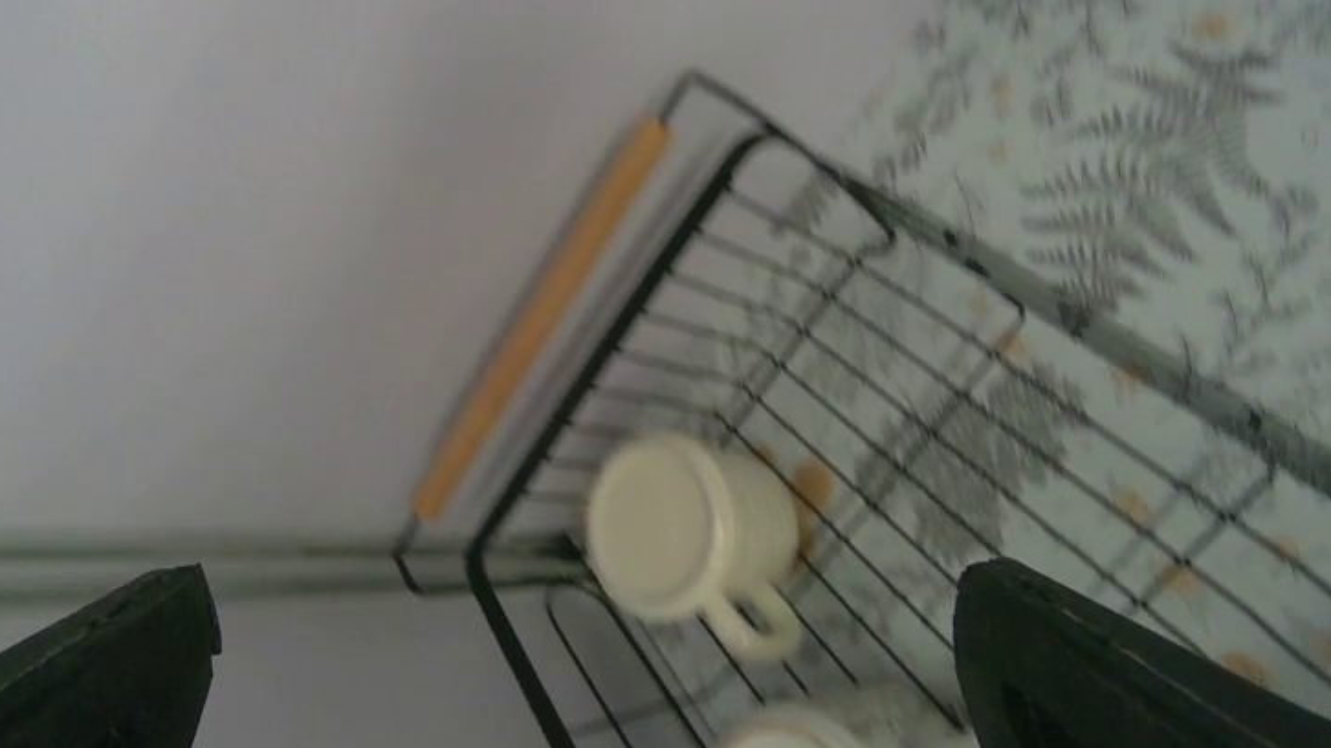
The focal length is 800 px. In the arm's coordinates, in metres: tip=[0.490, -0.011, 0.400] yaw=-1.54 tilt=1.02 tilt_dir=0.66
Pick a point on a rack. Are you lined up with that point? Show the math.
Rack: at (508, 642)
Where the gripper would land if it went straight down: (1171, 585)
Offset right in the picture ≈ -0.288 m
Offset up in the picture ≈ -0.028 m
Picture right, in the arm's axes = (cos(yaw), sin(yaw)) = (cos(-1.54), sin(-1.54)) = (0.031, -1.000)
Picture up, in the arm's axes = (-sin(yaw), cos(yaw)) = (1.000, 0.031)
Move = offset right · picture right + offset up · picture up = -0.288 · (0.031, -1.000) + (-0.028) · (1.000, 0.031) = (-0.037, 0.287) m
Goal = tip + move = (0.490, -0.011) + (-0.037, 0.287) = (0.453, 0.276) m
Distance to move = √((-0.037)² + 0.287²) = 0.289 m
Lined up (within 0.02 m)? 0.289 ≥ 0.02, so no
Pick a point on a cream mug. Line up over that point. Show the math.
Cream mug: at (690, 528)
Where the gripper would land if it went straight down: (1171, 585)
Offset right in the picture ≈ -0.189 m
Offset up in the picture ≈ 0.031 m
Picture right, in the arm's axes = (cos(yaw), sin(yaw)) = (cos(-1.54), sin(-1.54)) = (0.031, -1.000)
Picture up, in the arm's axes = (-sin(yaw), cos(yaw)) = (1.000, 0.031)
Move = offset right · picture right + offset up · picture up = -0.189 · (0.031, -1.000) + 0.031 · (1.000, 0.031) = (0.025, 0.190) m
Goal = tip + move = (0.490, -0.011) + (0.025, 0.190) = (0.515, 0.179) m
Distance to move = √(0.025² + 0.190²) = 0.192 m
Lined up before moving (within 0.02 m)? 0.192 ≥ 0.02, so no
